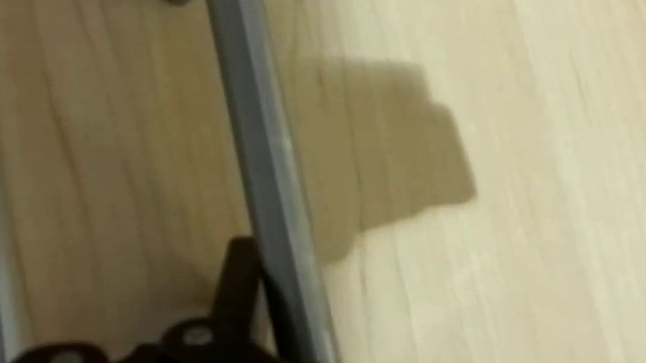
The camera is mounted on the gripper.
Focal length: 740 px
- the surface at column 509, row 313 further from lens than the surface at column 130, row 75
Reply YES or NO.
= YES
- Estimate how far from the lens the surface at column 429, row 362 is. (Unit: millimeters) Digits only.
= 196
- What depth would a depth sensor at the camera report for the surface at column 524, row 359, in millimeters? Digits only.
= 212
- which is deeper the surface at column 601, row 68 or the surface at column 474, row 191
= surface at column 601, row 68
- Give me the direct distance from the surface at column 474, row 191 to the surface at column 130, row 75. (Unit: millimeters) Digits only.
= 106
